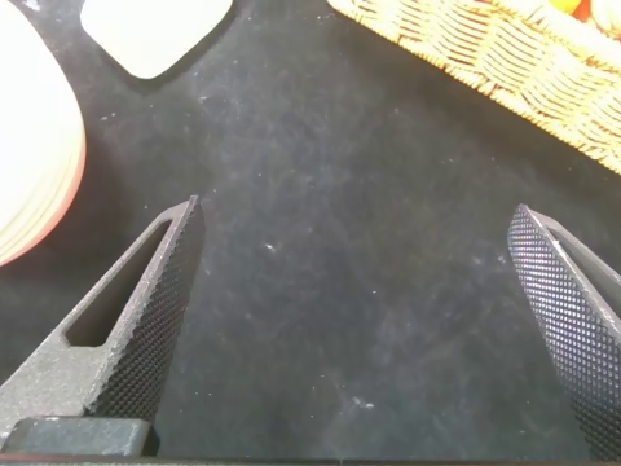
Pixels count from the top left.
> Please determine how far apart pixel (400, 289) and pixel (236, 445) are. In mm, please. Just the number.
115
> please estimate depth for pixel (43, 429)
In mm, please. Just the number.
63
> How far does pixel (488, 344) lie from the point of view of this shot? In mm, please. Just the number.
209
